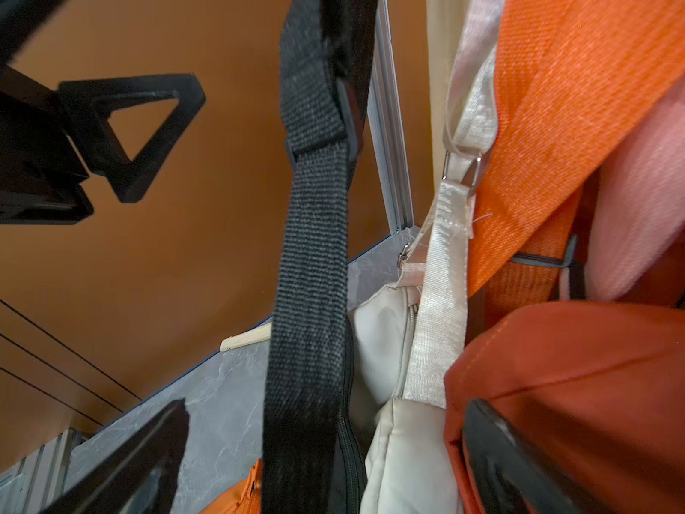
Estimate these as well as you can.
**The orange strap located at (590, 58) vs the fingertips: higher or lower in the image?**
higher

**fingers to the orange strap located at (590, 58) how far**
143 mm

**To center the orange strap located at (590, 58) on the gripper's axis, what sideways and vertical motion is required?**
89 mm to the right and 99 mm up

